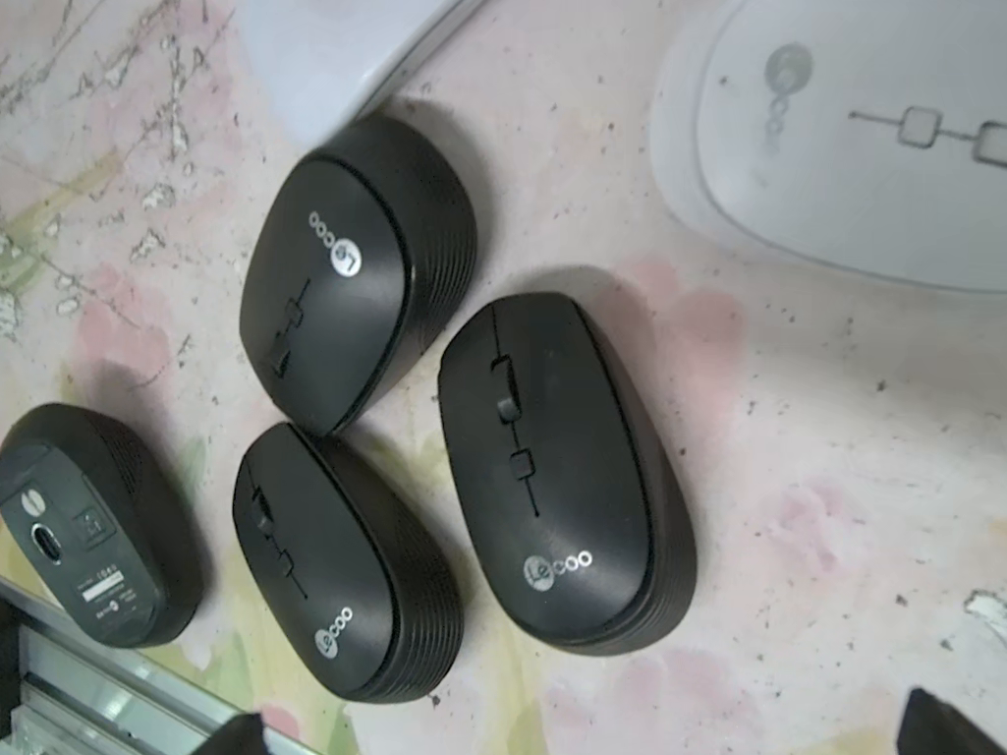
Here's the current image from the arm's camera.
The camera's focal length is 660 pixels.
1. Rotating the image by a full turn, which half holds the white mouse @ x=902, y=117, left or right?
Right
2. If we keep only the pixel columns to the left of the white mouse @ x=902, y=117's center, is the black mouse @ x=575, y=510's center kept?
Yes
